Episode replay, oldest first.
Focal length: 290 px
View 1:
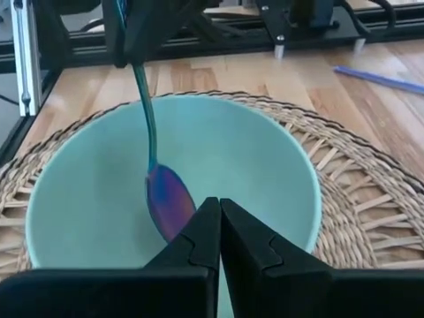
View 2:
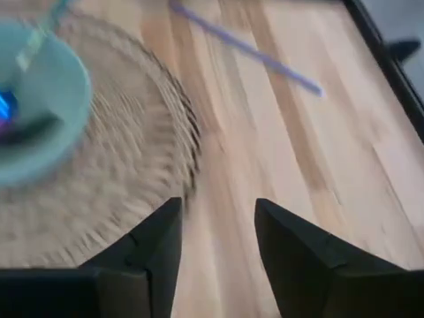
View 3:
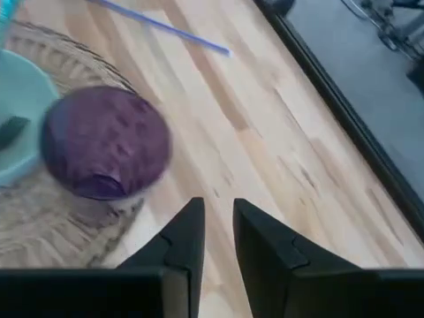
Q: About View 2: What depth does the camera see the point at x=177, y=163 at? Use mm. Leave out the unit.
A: 314
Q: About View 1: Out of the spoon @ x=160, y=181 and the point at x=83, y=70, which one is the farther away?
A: point at x=83, y=70
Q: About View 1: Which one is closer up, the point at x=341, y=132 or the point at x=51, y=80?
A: point at x=341, y=132
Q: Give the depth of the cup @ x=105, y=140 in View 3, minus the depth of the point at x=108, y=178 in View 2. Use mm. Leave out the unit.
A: -86
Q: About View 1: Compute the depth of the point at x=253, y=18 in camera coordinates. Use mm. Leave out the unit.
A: 447
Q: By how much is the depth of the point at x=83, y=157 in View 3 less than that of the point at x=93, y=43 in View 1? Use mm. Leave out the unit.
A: 238
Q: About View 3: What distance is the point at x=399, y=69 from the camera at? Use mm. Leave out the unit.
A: 2669
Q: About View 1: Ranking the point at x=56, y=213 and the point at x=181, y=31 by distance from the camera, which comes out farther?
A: point at x=181, y=31
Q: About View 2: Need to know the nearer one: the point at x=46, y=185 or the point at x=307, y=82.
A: point at x=46, y=185
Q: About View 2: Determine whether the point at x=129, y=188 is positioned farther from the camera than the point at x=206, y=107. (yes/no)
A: no
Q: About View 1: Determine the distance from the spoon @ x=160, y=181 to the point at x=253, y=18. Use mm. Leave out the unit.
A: 359
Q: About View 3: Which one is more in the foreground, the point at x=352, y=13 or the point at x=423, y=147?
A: point at x=423, y=147
